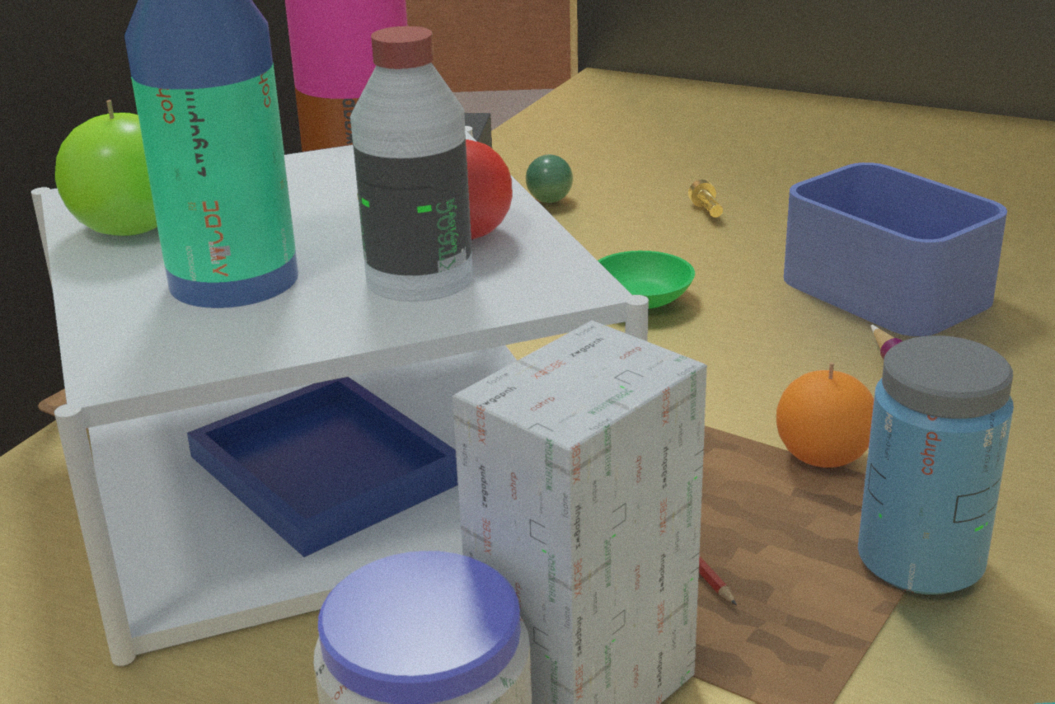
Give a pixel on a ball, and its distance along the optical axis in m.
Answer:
(549, 178), 1.167 m

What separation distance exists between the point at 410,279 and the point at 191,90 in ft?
0.47

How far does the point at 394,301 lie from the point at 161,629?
20.4cm

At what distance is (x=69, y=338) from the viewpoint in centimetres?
66.8

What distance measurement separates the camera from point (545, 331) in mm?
677

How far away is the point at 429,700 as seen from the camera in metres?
0.51

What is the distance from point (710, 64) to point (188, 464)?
0.88m

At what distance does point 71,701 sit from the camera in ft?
2.14

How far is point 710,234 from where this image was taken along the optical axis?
3.686 feet

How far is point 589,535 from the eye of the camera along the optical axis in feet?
1.78

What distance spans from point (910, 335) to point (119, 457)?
1.796 ft

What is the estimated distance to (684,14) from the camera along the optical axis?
147.3cm

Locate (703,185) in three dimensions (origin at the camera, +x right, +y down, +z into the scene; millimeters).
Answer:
(154, -145, 1166)

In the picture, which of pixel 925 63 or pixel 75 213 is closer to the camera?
pixel 75 213

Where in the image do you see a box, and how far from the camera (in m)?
[591,509], 0.538 m

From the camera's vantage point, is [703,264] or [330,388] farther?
[703,264]

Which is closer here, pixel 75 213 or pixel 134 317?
pixel 134 317

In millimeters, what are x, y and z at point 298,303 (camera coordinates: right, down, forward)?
(-119, -25, 695)

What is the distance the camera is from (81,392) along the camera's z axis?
0.62 metres
